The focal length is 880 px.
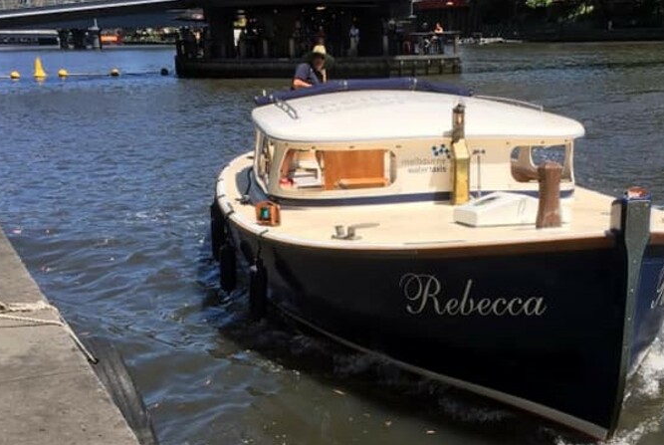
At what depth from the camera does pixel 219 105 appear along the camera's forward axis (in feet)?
120

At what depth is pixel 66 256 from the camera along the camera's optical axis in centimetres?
1365

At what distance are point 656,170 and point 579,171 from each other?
158 centimetres

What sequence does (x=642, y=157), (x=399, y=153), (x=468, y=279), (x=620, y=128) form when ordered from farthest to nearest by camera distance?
(x=620, y=128) → (x=642, y=157) → (x=399, y=153) → (x=468, y=279)

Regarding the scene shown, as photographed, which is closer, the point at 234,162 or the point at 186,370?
the point at 186,370

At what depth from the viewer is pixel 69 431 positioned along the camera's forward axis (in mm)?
5007

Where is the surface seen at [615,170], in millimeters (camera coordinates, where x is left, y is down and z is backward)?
(-6097, -1112, -18804)

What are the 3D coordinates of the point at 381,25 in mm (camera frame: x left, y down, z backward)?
(-3014, -11932, -53319)

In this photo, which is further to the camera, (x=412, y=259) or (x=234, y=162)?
(x=234, y=162)

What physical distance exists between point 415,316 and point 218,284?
194 inches

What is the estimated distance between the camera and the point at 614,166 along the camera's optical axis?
63.2ft

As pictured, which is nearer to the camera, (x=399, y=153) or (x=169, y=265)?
(x=399, y=153)

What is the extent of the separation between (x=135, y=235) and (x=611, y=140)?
13.4 m

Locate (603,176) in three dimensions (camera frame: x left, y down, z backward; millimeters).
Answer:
(-5639, -950, -18164)

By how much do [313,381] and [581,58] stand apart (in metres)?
54.5

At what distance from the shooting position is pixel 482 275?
278 inches

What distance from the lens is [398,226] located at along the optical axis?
327 inches

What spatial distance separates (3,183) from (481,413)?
15.3 metres

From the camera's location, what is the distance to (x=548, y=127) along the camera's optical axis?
9.23 m

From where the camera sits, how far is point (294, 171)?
10.1 meters

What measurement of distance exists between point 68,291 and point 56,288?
22 centimetres

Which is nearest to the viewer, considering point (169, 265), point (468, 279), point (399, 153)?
point (468, 279)

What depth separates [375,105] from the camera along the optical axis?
9915 mm
